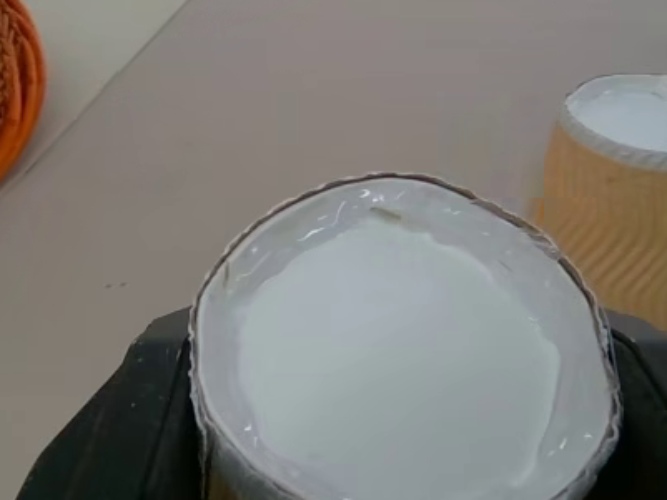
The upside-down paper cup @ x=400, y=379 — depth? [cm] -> 7.4
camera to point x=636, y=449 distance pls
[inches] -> 2.8
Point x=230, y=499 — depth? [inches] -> 2.7
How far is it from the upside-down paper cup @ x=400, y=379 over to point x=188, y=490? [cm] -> 2.6
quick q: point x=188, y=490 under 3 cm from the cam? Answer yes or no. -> no
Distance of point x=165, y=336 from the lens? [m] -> 0.085
